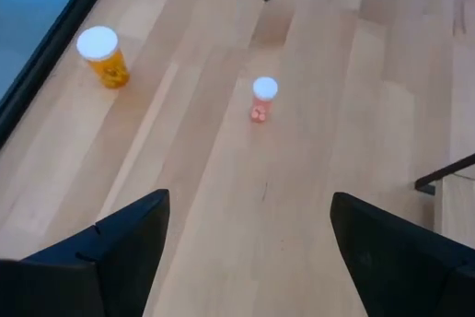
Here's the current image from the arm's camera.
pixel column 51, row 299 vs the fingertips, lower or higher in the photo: lower
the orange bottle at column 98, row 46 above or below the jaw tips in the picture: above
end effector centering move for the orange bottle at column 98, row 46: left 15 cm and up 5 cm
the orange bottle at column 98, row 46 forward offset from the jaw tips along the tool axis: 26 cm
